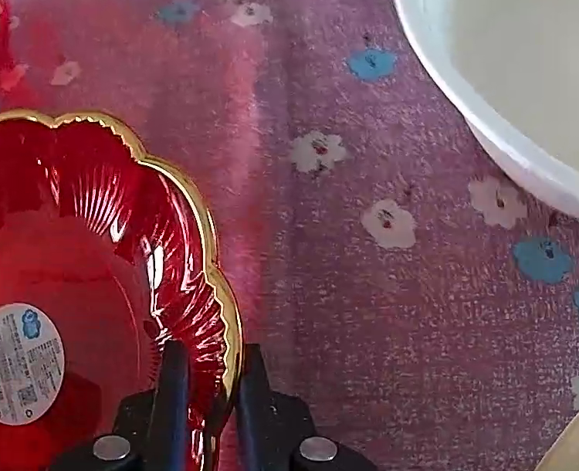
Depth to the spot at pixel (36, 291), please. around 5.9 inches
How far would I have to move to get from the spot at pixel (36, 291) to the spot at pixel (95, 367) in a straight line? around 1.5 inches
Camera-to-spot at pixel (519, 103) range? around 6.5 inches
